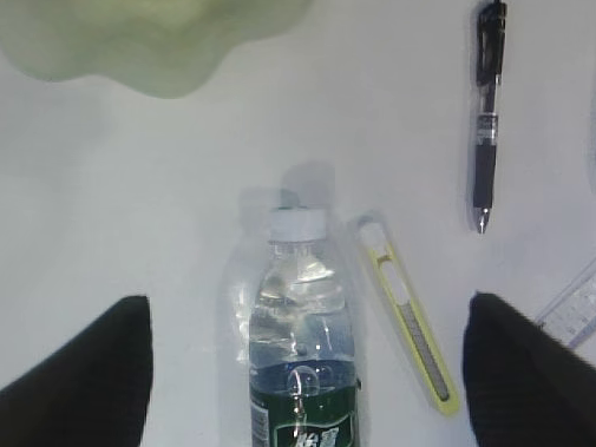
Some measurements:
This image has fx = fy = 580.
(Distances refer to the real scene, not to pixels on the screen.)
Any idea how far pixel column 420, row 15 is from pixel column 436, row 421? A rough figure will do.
25 cm
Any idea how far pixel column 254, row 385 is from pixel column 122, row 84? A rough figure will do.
19 cm
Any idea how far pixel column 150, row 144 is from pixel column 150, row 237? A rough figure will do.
6 cm
